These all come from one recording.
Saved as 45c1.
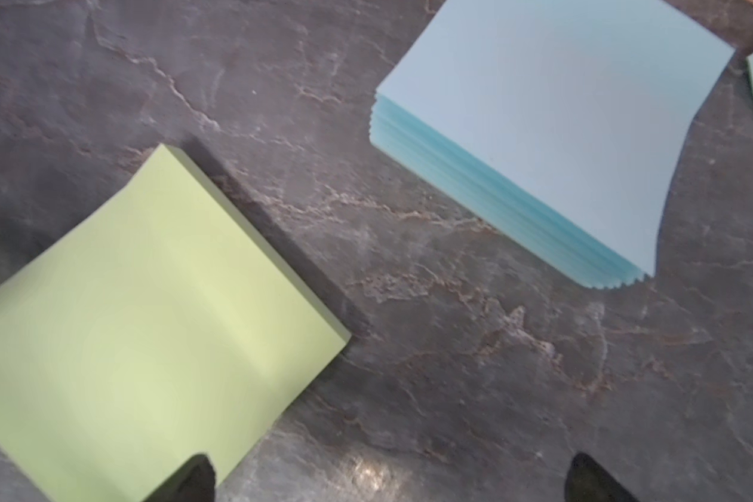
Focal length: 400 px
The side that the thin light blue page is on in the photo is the right.
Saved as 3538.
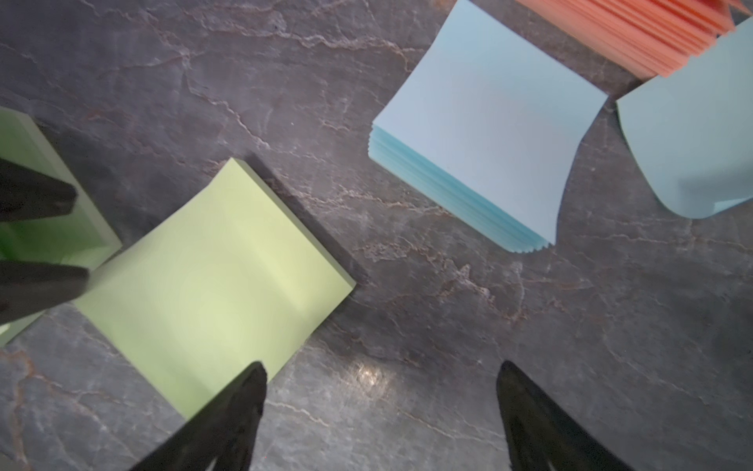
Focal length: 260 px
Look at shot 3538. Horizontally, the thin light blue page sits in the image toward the right.
